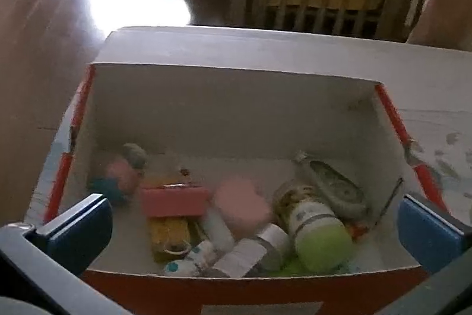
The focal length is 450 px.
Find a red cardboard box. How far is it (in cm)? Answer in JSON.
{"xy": [260, 282], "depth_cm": 24.1}
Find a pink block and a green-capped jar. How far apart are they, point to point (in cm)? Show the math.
Pink block: pixel (174, 201), depth ≈ 34.9 cm
Green-capped jar: pixel (320, 240), depth ≈ 33.8 cm
Gap across the image ≈ 12.0 cm
Depth gap = 34.9 - 33.8 = 1.1 cm
Straight-line distance = sqrt(gap across the image^2 + depth gap^2) = sqrt(12.0^2 + 1.1^2) = 12.1 cm
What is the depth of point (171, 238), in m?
0.34
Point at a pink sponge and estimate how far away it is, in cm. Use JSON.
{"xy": [238, 207], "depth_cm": 38.8}
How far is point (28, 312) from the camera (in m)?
0.06
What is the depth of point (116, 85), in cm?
40.1
